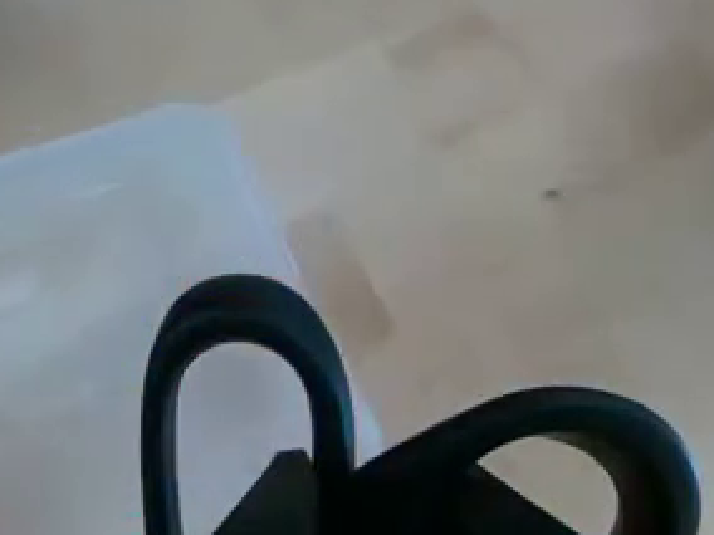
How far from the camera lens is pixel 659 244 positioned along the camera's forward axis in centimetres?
38.5

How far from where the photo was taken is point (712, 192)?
0.415 metres

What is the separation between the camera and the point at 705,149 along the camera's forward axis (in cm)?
41.7

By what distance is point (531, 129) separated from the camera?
35.6cm

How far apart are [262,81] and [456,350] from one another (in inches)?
4.77

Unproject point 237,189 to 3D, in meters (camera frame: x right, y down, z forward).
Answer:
(-0.040, -0.026, 0.273)

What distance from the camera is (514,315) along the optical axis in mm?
330

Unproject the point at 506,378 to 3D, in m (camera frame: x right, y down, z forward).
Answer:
(0.058, 0.044, 0.321)

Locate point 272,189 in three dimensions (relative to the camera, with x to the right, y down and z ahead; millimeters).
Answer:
(-29, -26, 280)

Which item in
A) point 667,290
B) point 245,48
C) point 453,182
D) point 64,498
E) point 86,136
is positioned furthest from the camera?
point 667,290

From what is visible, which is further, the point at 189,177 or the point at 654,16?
the point at 654,16

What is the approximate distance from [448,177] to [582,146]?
7.9 centimetres

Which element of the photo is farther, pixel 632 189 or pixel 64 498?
pixel 632 189

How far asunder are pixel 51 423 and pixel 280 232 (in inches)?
3.93

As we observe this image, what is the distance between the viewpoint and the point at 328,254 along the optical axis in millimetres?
288

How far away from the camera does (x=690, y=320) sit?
386mm

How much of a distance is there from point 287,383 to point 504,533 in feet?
0.619

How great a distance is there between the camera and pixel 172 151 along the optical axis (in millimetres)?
264

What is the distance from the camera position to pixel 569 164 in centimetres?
36.4

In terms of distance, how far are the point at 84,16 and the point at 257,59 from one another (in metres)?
0.061

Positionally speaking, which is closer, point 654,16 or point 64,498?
point 64,498

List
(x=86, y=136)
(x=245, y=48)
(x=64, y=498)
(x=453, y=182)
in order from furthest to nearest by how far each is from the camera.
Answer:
1. (x=453, y=182)
2. (x=245, y=48)
3. (x=86, y=136)
4. (x=64, y=498)

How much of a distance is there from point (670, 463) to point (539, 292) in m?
0.238
